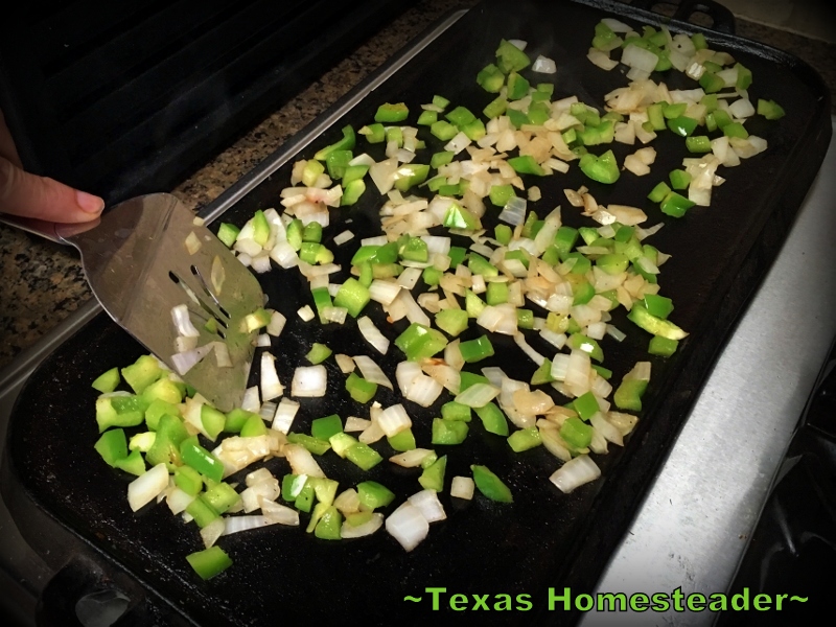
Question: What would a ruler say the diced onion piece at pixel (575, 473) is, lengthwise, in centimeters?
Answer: 2.1 cm or so.

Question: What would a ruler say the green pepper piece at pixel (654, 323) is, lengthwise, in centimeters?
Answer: 2.9 cm or so.

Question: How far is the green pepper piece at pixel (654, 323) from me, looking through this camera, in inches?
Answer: 19.0 in, roughly.

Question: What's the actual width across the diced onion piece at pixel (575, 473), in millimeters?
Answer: It's about 12 mm across.

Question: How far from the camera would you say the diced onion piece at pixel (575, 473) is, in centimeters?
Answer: Around 44.1 cm.

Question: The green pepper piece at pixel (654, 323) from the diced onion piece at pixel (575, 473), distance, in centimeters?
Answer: 9.1 cm or so.

